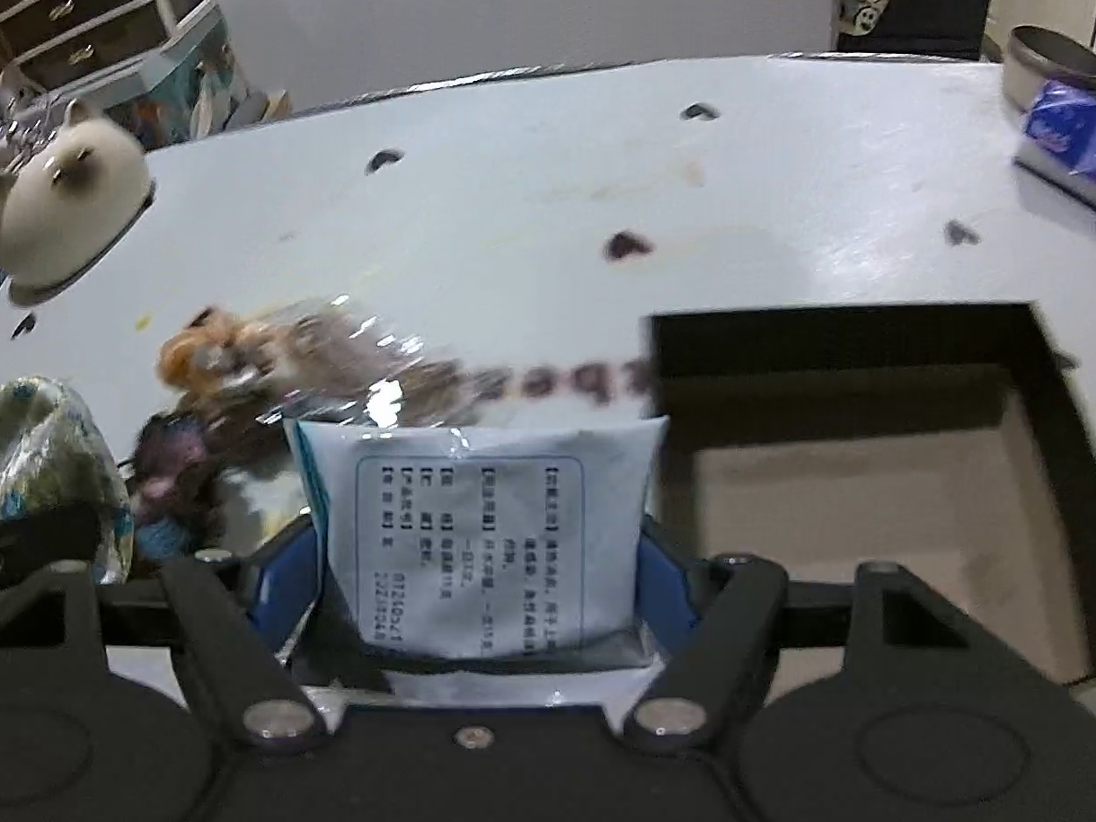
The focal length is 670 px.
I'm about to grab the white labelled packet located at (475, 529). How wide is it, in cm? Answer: 6.2 cm
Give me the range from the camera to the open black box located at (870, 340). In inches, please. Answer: 10.4 in
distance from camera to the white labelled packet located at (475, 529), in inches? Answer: 4.9 in
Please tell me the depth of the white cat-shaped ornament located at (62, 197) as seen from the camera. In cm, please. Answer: 48.6 cm
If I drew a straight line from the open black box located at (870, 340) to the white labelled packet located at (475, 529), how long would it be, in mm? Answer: 229 mm
